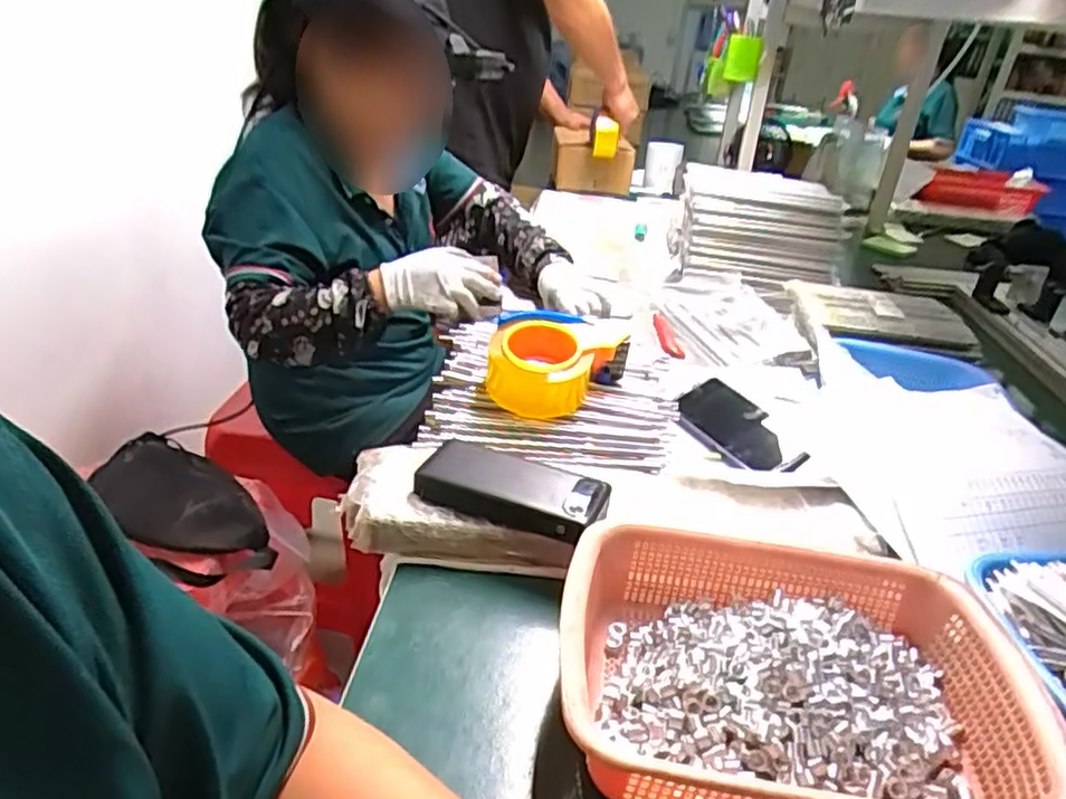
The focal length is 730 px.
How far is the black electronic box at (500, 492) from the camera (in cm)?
60.9
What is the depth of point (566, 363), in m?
0.695
